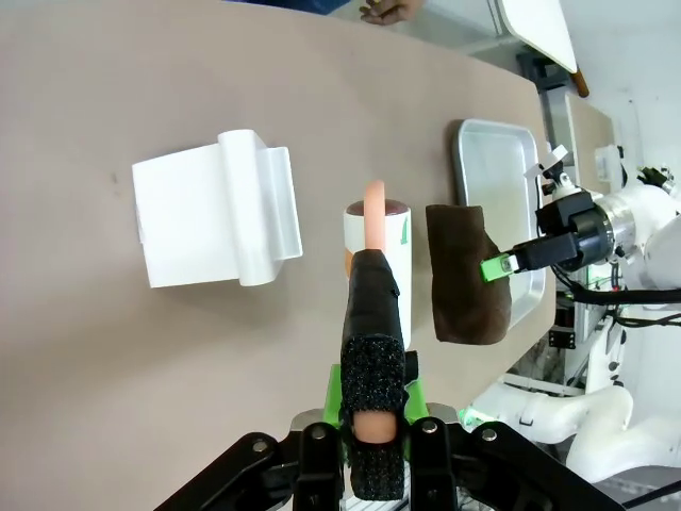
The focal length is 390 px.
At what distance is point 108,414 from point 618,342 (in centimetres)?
270.1

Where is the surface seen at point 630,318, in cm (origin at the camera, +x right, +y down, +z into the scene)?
(158.1, 31.3, 167.2)

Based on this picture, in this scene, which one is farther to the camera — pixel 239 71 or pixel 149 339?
pixel 239 71

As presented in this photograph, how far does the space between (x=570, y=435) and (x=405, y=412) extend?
831mm

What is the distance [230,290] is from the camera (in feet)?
1.115

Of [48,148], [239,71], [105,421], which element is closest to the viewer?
[48,148]

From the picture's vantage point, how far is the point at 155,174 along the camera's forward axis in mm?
274

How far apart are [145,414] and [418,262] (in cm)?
37.1

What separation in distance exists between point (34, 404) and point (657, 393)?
13.546 feet

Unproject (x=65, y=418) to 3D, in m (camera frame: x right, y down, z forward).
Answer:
(-0.226, 0.130, 0.242)

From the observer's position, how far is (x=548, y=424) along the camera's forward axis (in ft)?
2.323

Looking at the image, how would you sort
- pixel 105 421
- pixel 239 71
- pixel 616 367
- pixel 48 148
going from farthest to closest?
pixel 616 367, pixel 239 71, pixel 105 421, pixel 48 148

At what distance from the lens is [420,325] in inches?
20.22

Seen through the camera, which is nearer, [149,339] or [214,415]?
[149,339]

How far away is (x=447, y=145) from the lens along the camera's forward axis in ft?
1.772

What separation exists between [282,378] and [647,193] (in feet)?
1.685

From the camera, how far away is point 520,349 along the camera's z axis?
73.4 cm

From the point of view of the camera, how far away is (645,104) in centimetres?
230.4

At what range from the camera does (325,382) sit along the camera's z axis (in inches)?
16.24

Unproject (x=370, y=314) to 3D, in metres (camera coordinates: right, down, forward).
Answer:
(0.010, 0.017, 0.126)

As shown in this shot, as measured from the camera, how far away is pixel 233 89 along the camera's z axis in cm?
32.8

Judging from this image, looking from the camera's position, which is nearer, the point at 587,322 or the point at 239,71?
the point at 239,71

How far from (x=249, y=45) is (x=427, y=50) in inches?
11.75
